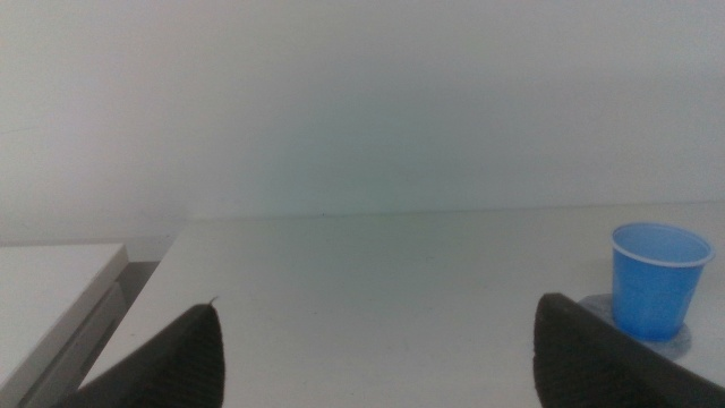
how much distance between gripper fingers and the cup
34.3 centimetres
